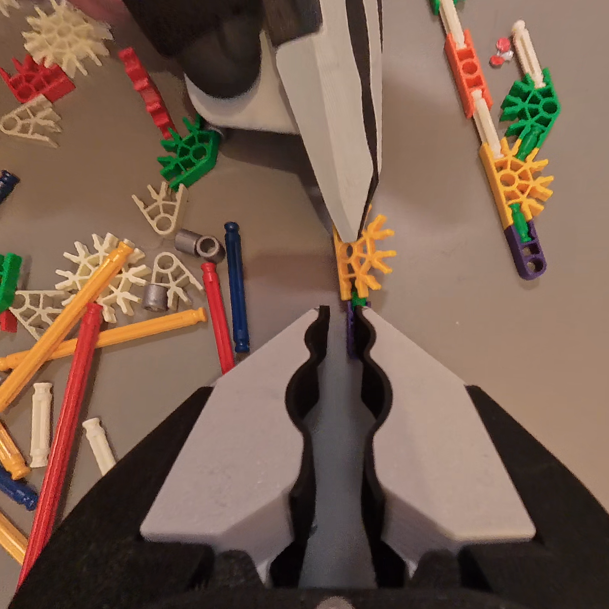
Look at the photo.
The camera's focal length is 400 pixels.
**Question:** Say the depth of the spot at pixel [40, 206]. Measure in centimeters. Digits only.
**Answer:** 19.3

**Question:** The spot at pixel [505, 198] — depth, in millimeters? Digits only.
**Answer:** 169

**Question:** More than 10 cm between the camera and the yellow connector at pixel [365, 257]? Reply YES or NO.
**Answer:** YES

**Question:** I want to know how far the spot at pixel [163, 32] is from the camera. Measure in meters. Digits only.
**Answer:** 0.124

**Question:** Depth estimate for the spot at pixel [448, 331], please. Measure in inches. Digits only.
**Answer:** 6.3

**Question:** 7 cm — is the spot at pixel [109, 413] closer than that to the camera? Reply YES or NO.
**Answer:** NO

